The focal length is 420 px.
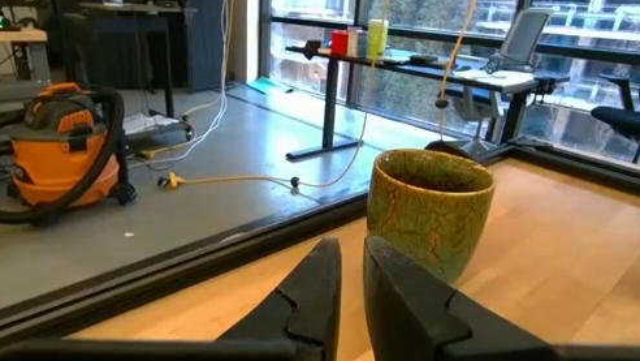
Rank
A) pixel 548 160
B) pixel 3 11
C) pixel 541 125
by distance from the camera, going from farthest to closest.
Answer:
pixel 541 125 → pixel 3 11 → pixel 548 160

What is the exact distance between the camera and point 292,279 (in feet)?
0.26

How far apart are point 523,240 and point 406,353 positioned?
480 mm

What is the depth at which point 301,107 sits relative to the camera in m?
4.71

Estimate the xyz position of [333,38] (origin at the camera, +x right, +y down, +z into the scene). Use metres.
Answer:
(0.084, -0.915, 2.724)

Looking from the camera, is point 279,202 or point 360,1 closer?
point 279,202

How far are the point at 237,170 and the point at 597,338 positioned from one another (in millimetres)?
2806

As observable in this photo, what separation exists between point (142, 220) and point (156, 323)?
208.5 centimetres

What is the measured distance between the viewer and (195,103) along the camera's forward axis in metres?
4.60

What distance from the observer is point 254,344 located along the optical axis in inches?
1.39

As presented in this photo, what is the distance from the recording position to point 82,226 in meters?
2.14

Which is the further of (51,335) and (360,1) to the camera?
(360,1)

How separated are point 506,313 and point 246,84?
5.41 metres

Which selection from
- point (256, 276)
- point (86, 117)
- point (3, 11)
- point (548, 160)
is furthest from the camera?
point (3, 11)

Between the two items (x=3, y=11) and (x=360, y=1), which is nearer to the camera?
(x=3, y=11)

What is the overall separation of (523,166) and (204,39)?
14.676 feet

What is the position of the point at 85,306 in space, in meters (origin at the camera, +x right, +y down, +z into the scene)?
(-0.182, 0.098, 0.316)

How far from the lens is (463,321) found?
64 millimetres

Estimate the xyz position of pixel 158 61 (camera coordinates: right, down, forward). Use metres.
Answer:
(-1.415, -1.032, 3.609)

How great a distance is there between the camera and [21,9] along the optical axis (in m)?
2.98

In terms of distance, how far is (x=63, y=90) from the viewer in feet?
7.17

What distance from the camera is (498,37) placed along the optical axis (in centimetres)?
342.8

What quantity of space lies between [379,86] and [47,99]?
2.84 m
